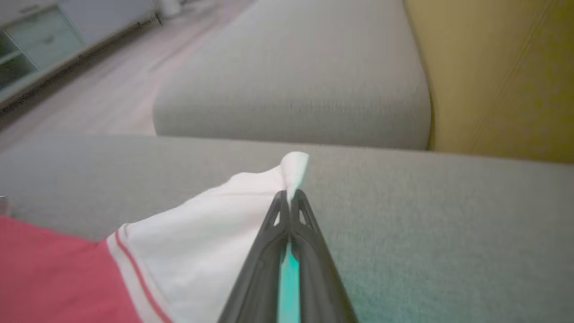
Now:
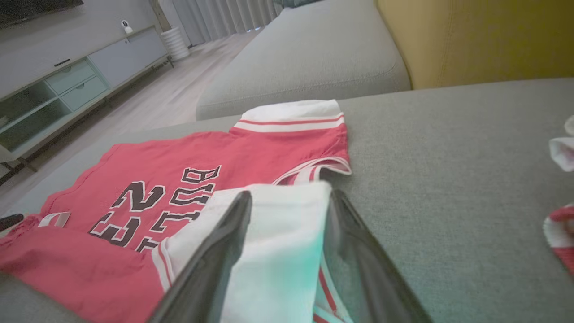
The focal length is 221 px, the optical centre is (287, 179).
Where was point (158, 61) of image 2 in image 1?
[145, 17]
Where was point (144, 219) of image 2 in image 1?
out of view
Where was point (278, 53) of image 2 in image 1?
[266, 43]
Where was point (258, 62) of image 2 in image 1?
[238, 52]
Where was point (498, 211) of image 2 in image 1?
out of view
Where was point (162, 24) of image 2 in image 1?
out of view
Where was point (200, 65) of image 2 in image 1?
[190, 27]
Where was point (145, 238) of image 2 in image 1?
out of view
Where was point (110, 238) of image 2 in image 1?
out of view
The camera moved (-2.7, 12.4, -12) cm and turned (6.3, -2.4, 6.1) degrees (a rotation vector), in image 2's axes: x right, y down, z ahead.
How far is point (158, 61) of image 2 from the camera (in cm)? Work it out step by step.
Match in image 1: (145, 17)
Lens distortion: too large to triangulate
Depth ~ 260.1 cm
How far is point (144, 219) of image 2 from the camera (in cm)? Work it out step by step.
Match in image 1: out of view, so can't triangulate
Depth ~ 23.3 cm
